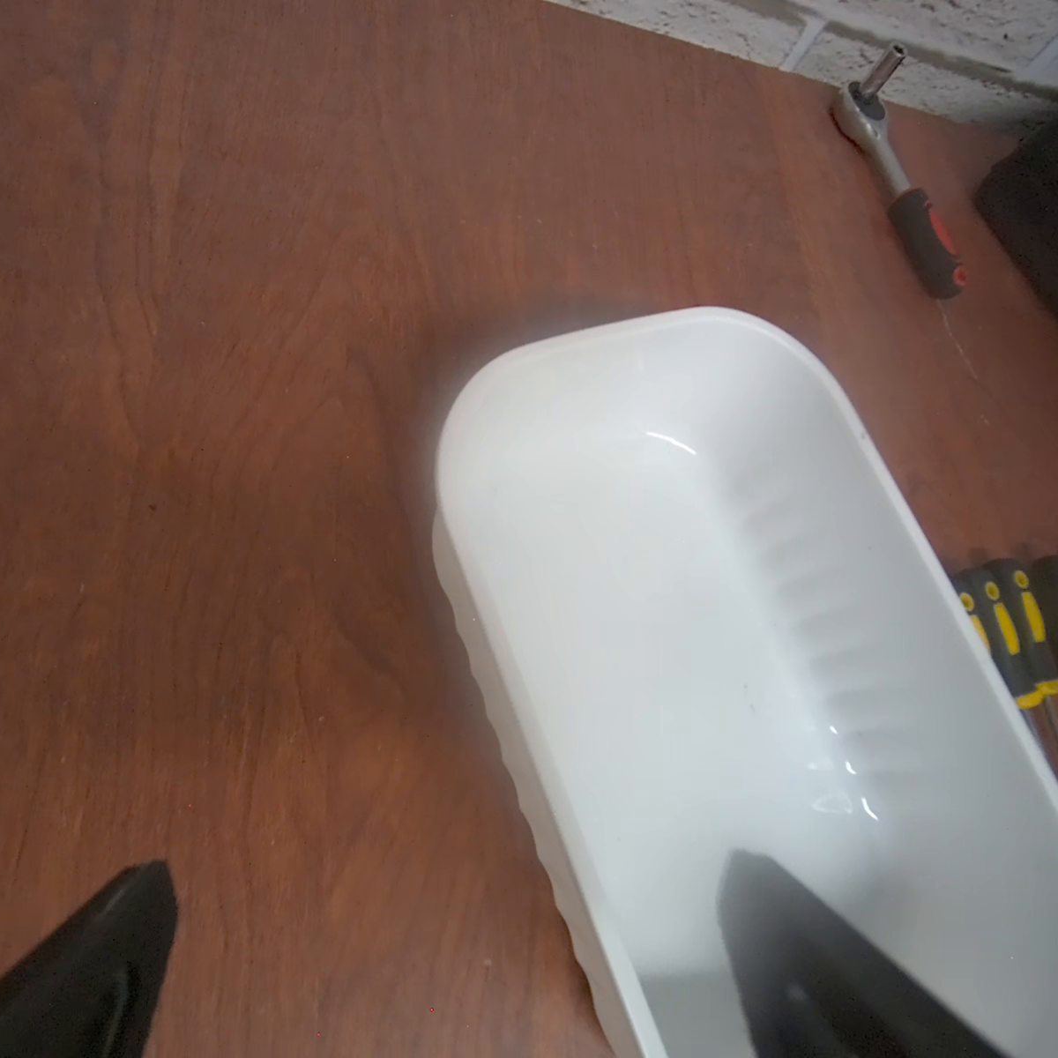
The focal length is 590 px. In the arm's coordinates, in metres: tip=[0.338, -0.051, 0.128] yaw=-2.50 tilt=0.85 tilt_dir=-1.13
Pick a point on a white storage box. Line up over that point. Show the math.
White storage box: pixel (733, 670)
Going straight down, the gripper lands at: (382, 816)
Gap right in the image ~ 0.144 m
Gap up in the image ~ 0.050 m
Image right, in the arm's axes = (cos(yaw), sin(yaw)) = (cos(-2.50), sin(-2.50)) = (-0.801, -0.598)
Image up, in the arm's axes = (-sin(yaw), cos(yaw)) = (0.598, -0.801)
Move = gap right * image right + gap up * image up = 0.144 * (-0.801, -0.598) + 0.050 * (0.598, -0.801) = (-0.085, -0.126) m
New position = tip + move = (0.338, -0.051) + (-0.085, -0.126) = (0.253, -0.177) m
Length of the move = sqrt((-0.085)**2 + (-0.126)**2) = 0.152 m
Lined up before the move (within 0.02 m)? 0.152 >= 0.02, so no
